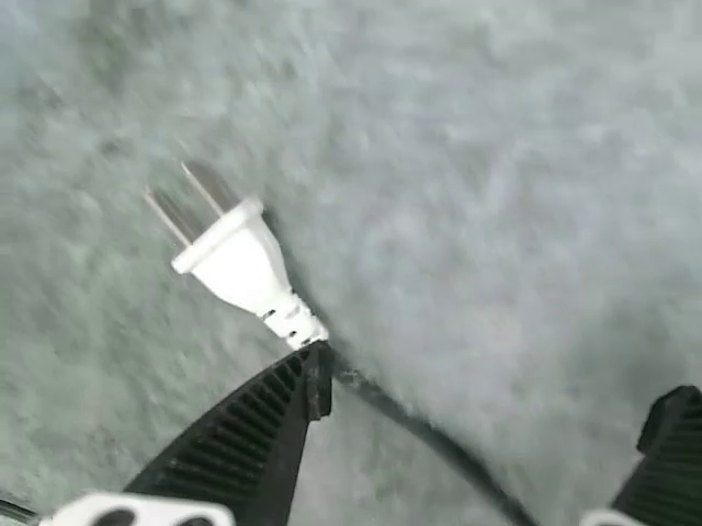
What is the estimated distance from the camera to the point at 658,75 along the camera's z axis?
97 mm

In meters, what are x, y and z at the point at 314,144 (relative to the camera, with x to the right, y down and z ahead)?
(-0.011, -0.027, 0.114)

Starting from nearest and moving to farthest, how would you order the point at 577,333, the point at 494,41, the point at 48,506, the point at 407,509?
the point at 494,41 → the point at 577,333 → the point at 407,509 → the point at 48,506

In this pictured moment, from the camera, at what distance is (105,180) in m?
0.126

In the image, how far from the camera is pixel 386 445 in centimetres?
14.3

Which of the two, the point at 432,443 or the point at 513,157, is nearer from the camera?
the point at 513,157

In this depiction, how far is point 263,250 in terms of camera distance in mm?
119

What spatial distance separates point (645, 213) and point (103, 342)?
5.79 inches

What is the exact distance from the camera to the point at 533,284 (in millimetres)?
117

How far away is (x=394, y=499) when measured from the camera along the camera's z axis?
0.492 ft

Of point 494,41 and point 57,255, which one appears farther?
point 57,255

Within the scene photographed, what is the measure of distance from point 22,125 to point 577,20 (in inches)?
5.16

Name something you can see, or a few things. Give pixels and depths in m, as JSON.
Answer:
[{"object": "white two-prong plug", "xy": [229, 258], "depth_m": 0.118}]

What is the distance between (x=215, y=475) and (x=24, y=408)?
120 mm

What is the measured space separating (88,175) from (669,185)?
136 mm

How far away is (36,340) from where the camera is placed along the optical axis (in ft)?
0.496

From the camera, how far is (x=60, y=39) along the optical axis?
0.376 feet

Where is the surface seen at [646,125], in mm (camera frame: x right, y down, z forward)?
(58, -28, 101)
